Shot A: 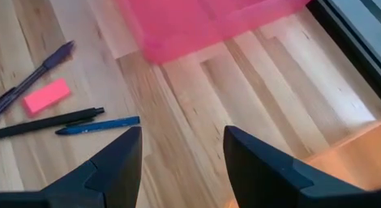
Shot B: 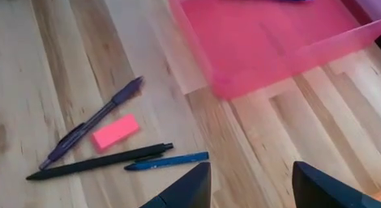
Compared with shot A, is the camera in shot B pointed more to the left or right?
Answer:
left
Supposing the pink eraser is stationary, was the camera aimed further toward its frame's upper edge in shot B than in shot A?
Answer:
yes
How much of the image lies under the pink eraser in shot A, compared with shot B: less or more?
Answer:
more
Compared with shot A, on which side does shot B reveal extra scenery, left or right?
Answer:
left
